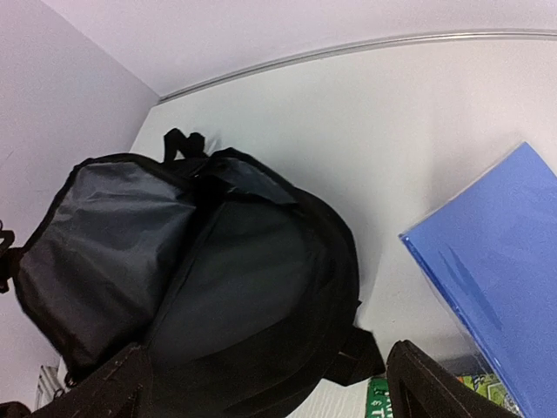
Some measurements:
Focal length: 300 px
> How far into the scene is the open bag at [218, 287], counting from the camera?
30.9 centimeters
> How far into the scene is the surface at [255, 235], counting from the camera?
31.6 centimeters
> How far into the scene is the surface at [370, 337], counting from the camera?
23.6 centimeters
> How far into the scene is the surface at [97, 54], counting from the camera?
57.1 centimeters
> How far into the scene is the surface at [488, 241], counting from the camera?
18.6 centimeters
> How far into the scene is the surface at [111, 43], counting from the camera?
55.3 centimeters
